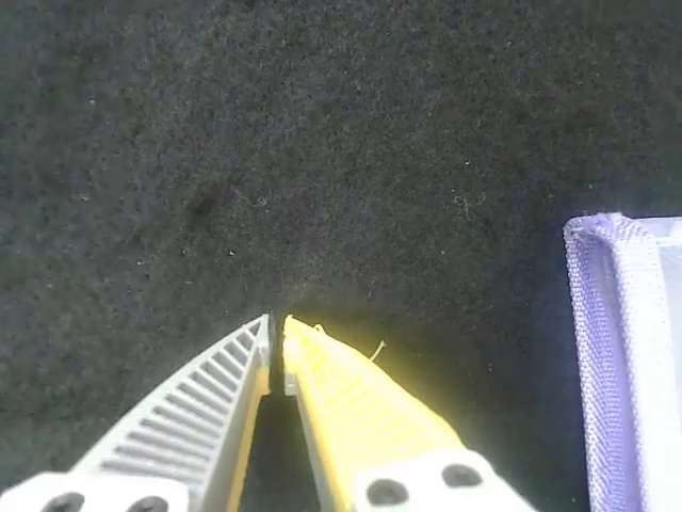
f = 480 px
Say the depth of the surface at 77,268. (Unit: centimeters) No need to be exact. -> 13 cm
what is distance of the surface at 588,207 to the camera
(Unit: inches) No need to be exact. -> 6 in
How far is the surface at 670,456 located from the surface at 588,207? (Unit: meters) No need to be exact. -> 0.07 m
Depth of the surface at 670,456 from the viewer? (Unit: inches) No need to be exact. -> 5 in
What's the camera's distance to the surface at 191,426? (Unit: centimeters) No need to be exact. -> 9 cm
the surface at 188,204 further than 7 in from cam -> No
